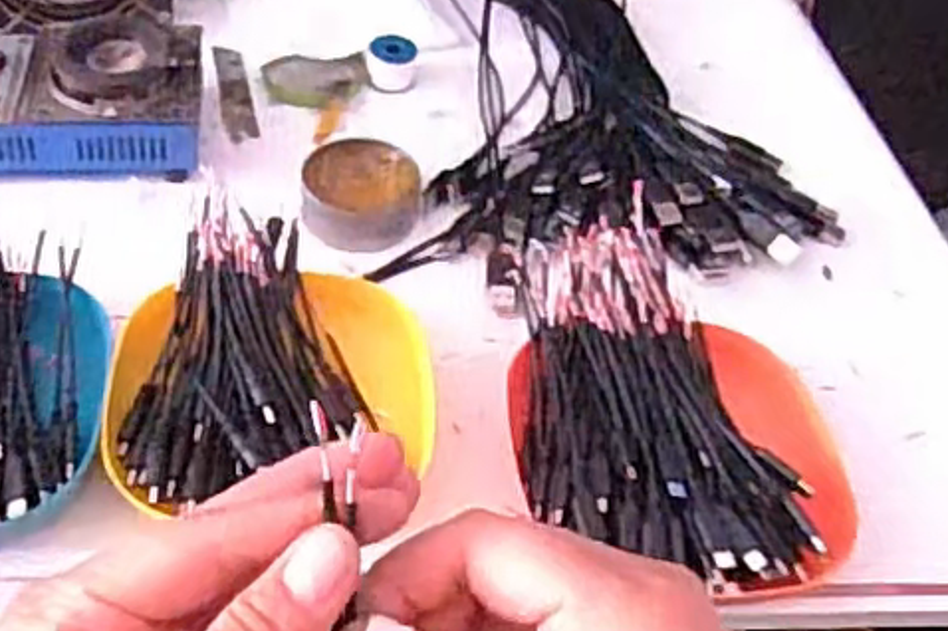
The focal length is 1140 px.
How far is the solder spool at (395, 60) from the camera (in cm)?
70.6
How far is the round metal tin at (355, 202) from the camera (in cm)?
61.6
